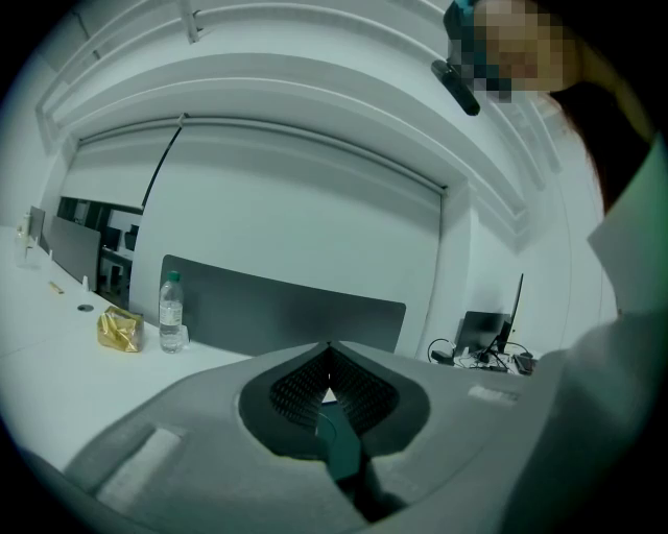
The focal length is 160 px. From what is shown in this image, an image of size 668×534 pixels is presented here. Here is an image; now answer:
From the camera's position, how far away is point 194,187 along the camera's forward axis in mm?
596

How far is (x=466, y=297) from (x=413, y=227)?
0.499m

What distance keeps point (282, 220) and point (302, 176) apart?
0.251 m

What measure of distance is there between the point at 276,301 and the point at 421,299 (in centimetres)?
84.6

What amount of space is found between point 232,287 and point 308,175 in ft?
2.083

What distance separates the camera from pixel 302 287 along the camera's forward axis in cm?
44.1

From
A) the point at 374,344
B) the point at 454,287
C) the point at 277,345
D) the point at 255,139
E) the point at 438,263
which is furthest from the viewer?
the point at 438,263

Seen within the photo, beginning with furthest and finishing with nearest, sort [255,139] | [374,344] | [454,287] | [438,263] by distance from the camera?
1. [438,263]
2. [454,287]
3. [255,139]
4. [374,344]

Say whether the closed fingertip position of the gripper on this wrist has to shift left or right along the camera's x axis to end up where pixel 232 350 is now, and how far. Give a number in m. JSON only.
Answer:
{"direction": "left", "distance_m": 0.313}

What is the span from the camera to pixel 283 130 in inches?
26.77

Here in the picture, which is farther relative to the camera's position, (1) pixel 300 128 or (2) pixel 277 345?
(1) pixel 300 128

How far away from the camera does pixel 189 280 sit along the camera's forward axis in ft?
1.192

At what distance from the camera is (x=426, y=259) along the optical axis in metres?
0.892

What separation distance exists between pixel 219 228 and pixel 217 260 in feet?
0.482

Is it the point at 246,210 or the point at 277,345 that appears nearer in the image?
the point at 277,345

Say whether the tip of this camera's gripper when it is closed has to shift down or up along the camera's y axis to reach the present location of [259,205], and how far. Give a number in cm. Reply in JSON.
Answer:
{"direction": "up", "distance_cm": 33.2}

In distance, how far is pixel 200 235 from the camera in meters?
0.613

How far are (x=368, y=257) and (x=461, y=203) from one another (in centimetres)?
71.6

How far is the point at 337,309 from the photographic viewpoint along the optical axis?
46.6cm

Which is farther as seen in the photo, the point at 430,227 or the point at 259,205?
the point at 430,227

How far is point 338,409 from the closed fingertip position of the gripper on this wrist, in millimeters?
242

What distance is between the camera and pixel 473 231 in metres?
0.726

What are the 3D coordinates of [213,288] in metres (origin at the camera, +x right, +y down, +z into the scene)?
(-0.337, 0.066, 0.383)

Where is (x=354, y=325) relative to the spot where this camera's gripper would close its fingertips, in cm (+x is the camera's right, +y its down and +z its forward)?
(6.2, 14.1, 37.0)

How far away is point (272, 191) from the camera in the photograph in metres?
0.691

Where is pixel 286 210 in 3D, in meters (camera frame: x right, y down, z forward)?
(-0.217, -0.261, 0.707)

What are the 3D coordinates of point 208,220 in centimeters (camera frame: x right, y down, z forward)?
(-58.9, -21.2, 62.0)
